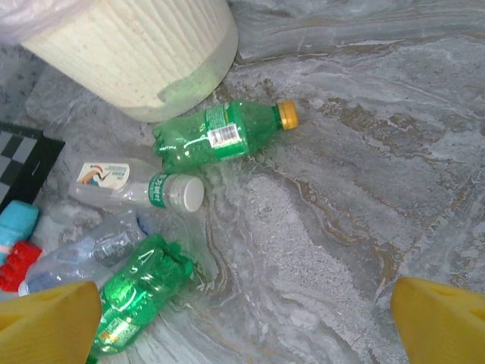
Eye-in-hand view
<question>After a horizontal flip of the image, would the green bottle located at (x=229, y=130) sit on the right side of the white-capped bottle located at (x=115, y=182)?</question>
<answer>no</answer>
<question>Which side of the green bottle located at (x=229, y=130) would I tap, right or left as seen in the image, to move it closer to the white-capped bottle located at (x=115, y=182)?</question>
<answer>right</answer>
